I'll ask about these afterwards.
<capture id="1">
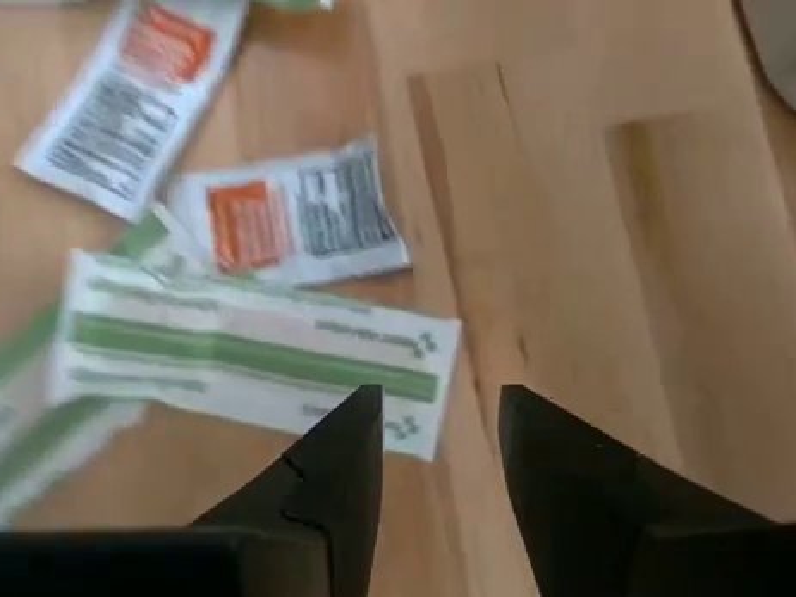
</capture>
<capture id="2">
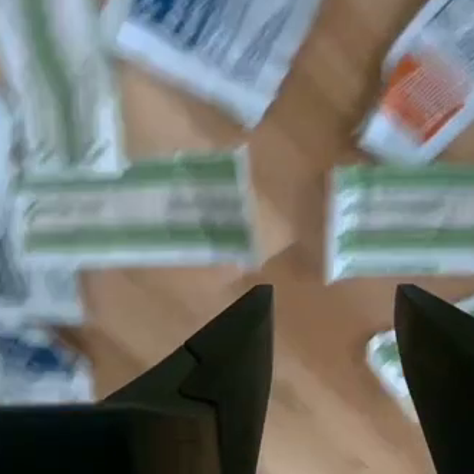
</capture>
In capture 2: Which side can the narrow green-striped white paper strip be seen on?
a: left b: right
a
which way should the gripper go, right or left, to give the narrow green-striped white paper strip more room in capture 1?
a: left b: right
b
